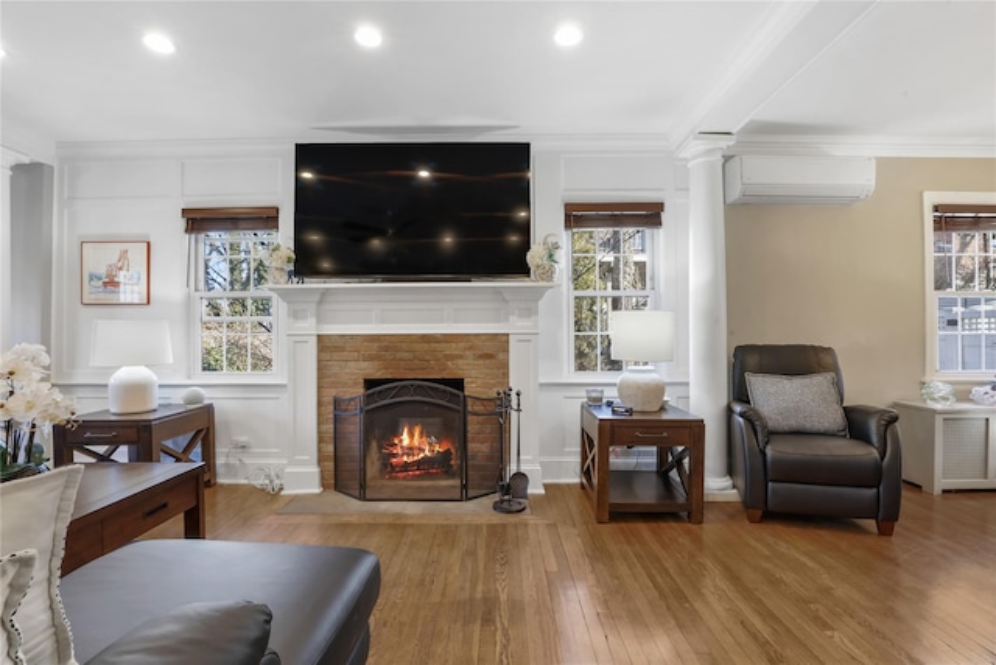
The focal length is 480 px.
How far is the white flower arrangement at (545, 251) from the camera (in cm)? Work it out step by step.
Opposite edges: (550, 234), (550, 265)
Actual size ~ 21.4 cm
Apparent size = 265 - 234 = 31 px
Depth = focal length * actual size / apparent size = 480 * 21.4 / 31 = 331.4 cm
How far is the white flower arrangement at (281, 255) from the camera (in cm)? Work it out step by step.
Opposite edges: (263, 255), (295, 255)
Actual size ~ 21.5 cm
Apparent size = 295 - 263 = 32 px
Depth = focal length * actual size / apparent size = 480 * 21.5 / 32 = 322.5 cm
